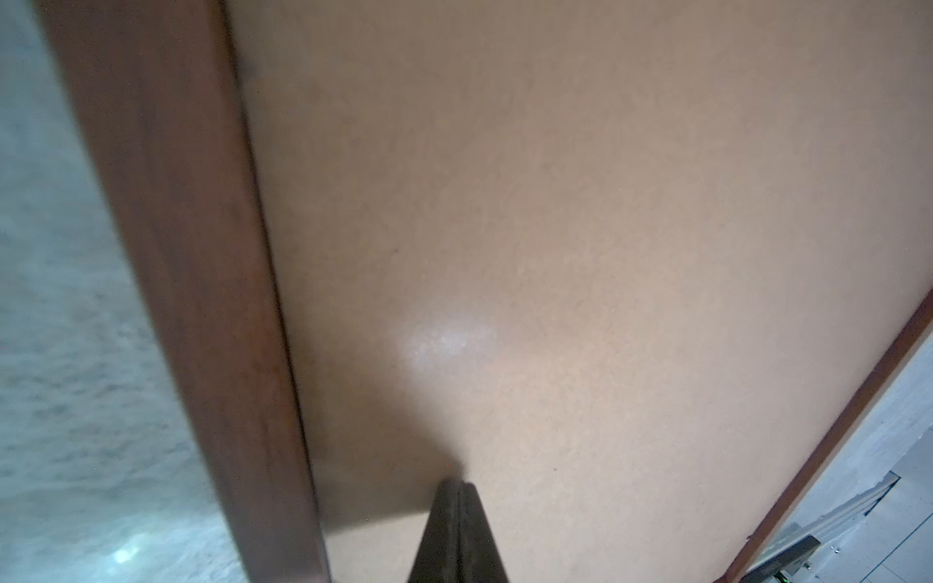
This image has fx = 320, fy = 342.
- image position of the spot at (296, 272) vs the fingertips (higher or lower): higher
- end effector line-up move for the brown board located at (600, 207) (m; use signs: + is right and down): [+0.033, -0.074]
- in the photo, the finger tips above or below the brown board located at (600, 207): below
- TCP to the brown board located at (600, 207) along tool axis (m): 0.010
